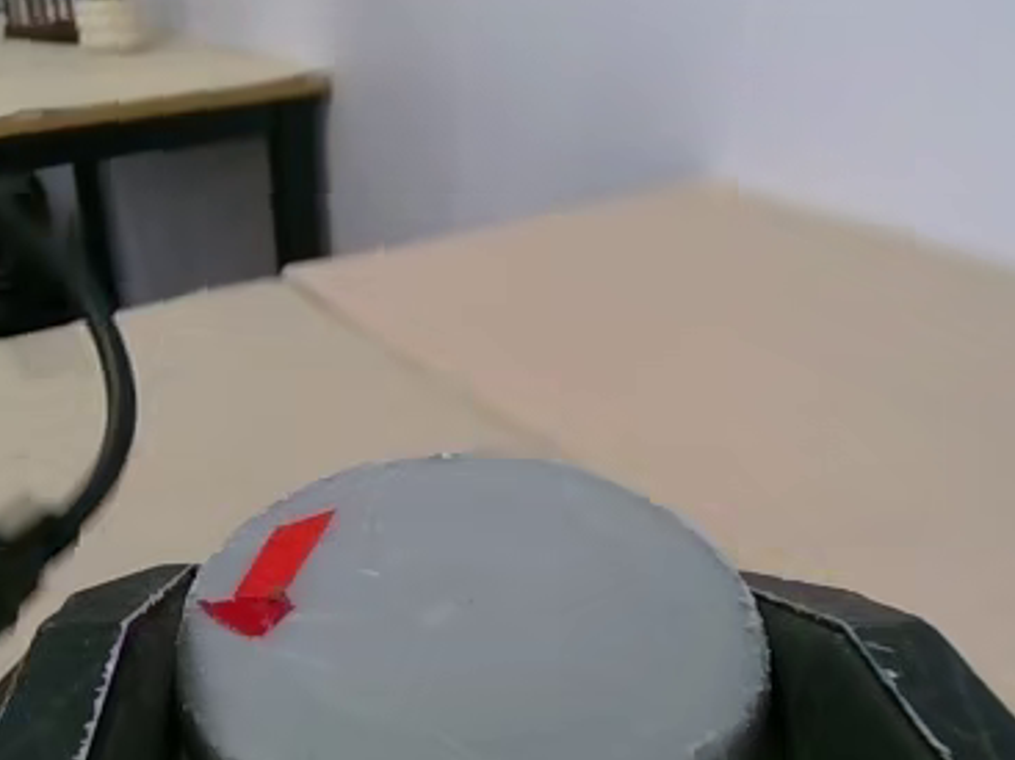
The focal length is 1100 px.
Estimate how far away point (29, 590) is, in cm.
17.2
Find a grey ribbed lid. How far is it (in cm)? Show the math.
Pixel: (490, 725)
Edges: (181, 690), (764, 690)
Apparent span = 764 - 181 = 583 px
Physical span ≈ 4.5 cm
Distance = focal length * physical span / apparent span = 1100 * 4.5 / 583 = 8.5 cm
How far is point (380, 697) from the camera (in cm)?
8.3
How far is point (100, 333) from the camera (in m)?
0.197
